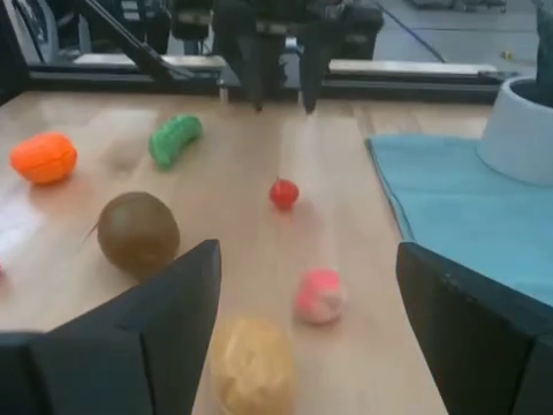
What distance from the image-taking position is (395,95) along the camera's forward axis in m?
0.52

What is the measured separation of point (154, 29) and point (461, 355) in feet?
6.58

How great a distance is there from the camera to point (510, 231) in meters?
0.30

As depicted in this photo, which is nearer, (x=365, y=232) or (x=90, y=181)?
(x=365, y=232)

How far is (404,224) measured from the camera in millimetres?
308

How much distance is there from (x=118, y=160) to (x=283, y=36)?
0.20 meters

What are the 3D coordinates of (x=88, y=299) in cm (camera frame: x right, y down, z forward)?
(-12.3, 6.0, 24.3)

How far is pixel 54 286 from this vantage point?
0.25 meters

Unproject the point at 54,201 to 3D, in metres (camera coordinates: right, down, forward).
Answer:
(-0.195, -0.006, 0.326)

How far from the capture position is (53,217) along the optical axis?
1.012 ft

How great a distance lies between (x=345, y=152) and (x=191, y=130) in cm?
16.8

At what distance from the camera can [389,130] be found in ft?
1.47

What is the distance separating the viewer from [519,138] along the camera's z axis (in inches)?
13.73

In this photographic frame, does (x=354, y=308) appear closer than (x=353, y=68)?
Yes

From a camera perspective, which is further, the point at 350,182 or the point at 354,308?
the point at 350,182

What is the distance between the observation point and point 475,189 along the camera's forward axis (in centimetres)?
34.8

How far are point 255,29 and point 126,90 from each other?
30.5 centimetres
